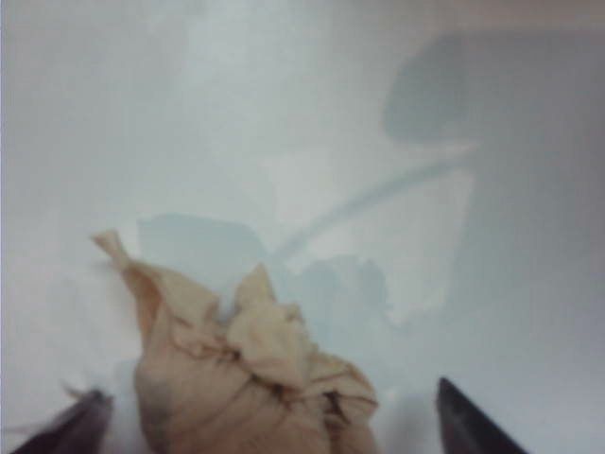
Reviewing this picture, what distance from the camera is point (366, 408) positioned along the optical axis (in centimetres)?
9.8

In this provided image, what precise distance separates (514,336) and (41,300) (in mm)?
126

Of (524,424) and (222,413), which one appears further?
(524,424)

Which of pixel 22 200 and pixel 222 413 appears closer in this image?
pixel 222 413

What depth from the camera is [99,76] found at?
0.109 meters

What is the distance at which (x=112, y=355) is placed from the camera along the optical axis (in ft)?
0.358

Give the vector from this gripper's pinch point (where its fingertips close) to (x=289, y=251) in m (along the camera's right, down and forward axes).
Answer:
(0.004, -0.032, 0.020)

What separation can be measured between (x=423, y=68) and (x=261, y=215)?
2.38 inches

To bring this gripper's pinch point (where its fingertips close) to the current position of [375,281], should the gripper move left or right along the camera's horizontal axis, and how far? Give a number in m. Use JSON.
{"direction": "right", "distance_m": 0.027}

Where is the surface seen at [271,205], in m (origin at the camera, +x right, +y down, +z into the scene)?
(-0.010, -0.006, 0.114)

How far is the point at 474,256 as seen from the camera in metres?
0.121

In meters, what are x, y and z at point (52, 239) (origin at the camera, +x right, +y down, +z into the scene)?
(-0.064, 0.003, 0.107)

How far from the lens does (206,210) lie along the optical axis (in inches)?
4.41

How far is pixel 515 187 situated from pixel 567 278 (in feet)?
0.100

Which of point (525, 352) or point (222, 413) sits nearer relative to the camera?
point (222, 413)

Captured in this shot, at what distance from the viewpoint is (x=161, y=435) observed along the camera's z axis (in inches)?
3.40

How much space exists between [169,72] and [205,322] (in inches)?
2.54

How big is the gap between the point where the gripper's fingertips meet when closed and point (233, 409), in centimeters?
1.1

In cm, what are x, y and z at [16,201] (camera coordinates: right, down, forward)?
(-7.3, -0.6, 10.6)

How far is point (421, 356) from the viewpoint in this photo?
119mm

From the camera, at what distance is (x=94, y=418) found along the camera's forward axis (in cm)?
8.7

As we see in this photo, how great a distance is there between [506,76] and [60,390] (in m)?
0.145

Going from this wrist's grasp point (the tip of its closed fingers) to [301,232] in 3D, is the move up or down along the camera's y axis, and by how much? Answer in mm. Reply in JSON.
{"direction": "up", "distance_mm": 37}

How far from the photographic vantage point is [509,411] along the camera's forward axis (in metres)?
0.122
